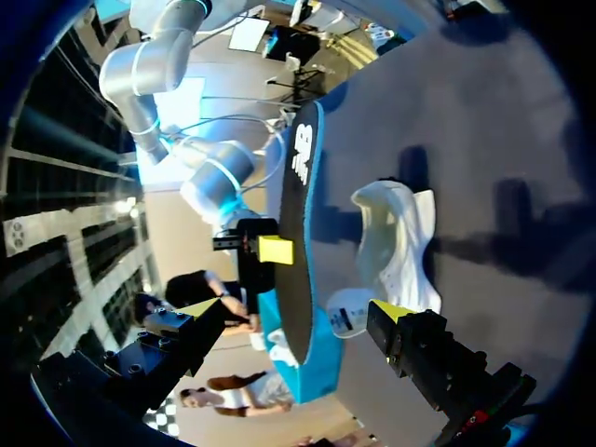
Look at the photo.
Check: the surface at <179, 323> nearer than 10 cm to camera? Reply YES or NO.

YES

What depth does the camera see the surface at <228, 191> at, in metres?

0.396 m

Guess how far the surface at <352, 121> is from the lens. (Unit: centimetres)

39.3 cm

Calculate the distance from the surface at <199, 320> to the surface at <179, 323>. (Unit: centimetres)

1.4 cm

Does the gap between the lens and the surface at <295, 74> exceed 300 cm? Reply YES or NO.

NO

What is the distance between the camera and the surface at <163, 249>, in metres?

2.022 m

